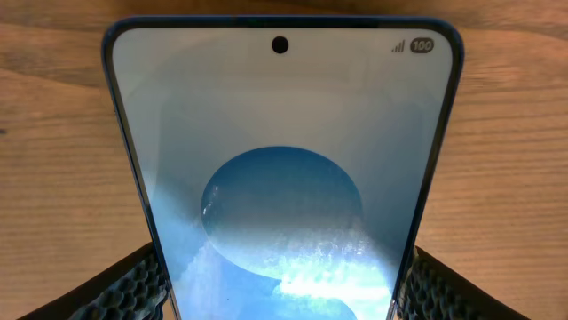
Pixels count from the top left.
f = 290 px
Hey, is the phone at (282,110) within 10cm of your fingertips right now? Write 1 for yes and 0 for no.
1
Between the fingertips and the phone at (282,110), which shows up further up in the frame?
the phone at (282,110)
